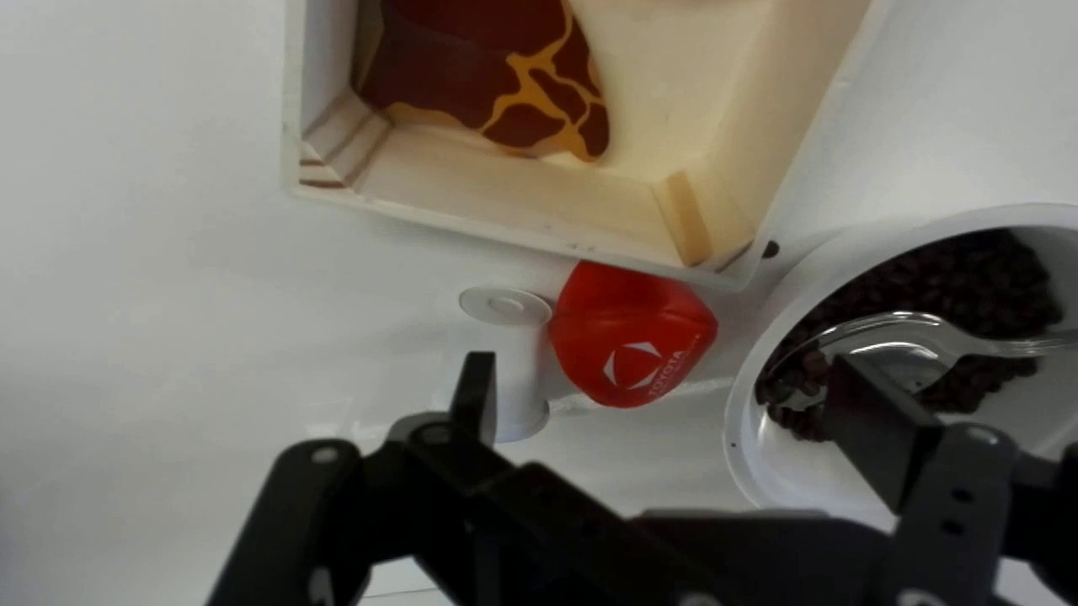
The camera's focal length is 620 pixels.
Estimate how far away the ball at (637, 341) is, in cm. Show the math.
Actual size: about 5.4 cm
Edge pixels: (555, 306), (693, 366)
Size in pixels = sqrt((693 - 555)^2 + (366 - 306)^2) = 150 px
Distance = focal length * actual size / size in pixels = 620 * 5.4 / 150 = 22.3 cm
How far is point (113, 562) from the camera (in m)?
0.344
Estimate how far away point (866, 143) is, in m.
0.220
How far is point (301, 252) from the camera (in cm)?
23.8
